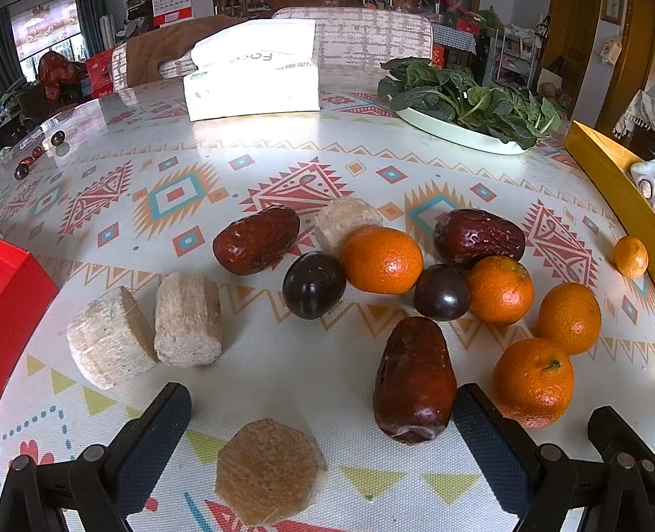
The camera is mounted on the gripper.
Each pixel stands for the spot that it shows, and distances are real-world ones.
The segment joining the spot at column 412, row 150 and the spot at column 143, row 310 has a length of twenty-three centimetres.
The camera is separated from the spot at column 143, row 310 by thirteen centimetres.
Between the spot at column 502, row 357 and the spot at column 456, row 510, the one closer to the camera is the spot at column 456, row 510.
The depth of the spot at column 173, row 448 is eight centimetres.
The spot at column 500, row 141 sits twenty-three centimetres from the camera.
